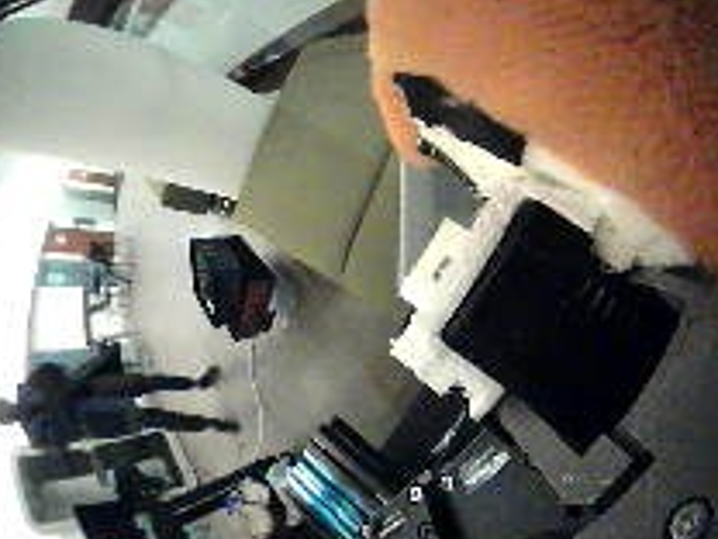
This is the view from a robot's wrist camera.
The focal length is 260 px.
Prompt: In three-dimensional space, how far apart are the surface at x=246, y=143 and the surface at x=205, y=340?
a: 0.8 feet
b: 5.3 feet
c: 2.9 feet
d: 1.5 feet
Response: b

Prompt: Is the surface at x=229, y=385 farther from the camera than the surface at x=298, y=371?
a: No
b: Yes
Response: b

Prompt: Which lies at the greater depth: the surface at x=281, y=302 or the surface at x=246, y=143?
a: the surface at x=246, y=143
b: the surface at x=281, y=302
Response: b

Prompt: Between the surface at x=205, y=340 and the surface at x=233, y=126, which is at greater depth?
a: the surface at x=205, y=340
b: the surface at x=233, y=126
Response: a

